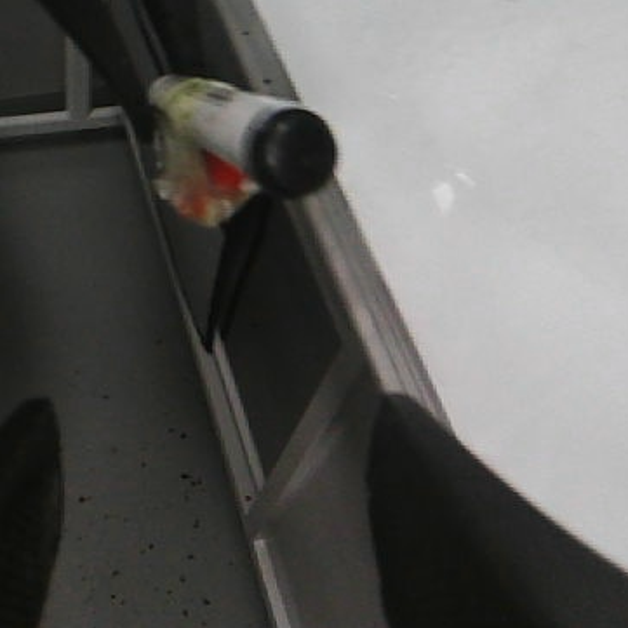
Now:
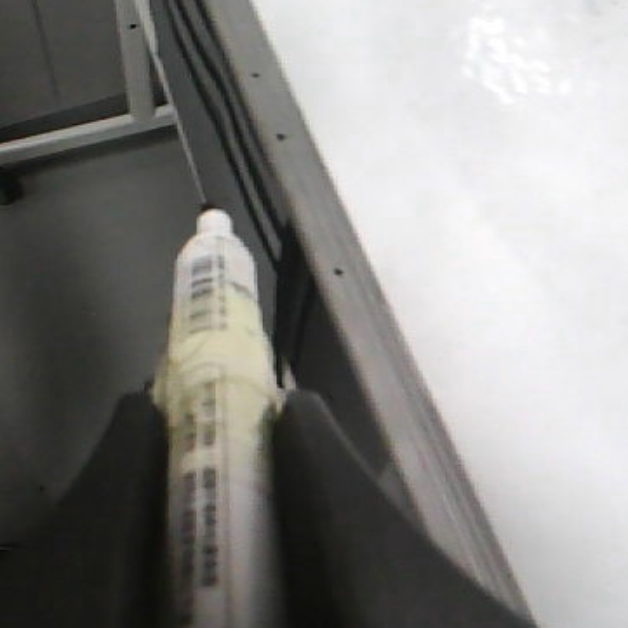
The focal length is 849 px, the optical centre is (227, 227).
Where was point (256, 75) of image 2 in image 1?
[245, 33]
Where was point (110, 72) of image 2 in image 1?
[52, 70]
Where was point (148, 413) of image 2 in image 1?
on the gripper
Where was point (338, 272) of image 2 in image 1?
hidden
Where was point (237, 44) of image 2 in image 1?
[232, 8]
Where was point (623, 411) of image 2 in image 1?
[512, 281]
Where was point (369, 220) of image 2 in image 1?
hidden
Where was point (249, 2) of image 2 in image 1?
out of view
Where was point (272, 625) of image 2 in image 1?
on the gripper
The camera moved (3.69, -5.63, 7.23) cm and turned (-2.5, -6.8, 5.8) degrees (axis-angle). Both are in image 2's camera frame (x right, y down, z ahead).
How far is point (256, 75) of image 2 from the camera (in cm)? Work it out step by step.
Match in image 1: (245, 33)
Lens distortion: small
With the camera's turn undone = (245, 33) rotated by (2.5, 6.8, -5.8) degrees = (325, -14)
Shift in y = -14 - 75 = -89 px
Pixels from centre = -14 - 227 = -241 px
Depth = (focal length * move down - pixels from centre * move ahead) / shift = (849 * (-5.63) - (-241) * 7.23) / (-89) = (-4779.87 - (-1742.43)) / (-89) = -3037.44 / (-89) = 34.1 cm
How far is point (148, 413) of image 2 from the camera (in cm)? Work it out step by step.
Match in image 1: it moves with the camera, so can't triangulate
Estimated depth ≈ 10.5 cm
